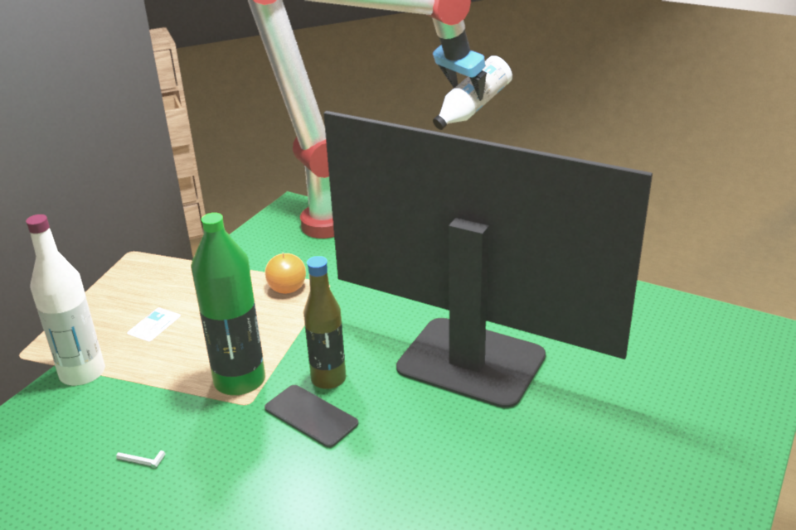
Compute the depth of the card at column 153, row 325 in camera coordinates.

Approximately 1.60 meters.

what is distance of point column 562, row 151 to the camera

Approximately 3.60 meters.

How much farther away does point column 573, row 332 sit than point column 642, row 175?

Approximately 0.19 meters.

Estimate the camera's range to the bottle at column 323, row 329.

Approximately 1.38 meters.

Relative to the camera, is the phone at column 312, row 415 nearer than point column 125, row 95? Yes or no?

Yes.

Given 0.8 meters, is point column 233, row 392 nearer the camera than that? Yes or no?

No.

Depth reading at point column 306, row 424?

Approximately 1.36 meters.

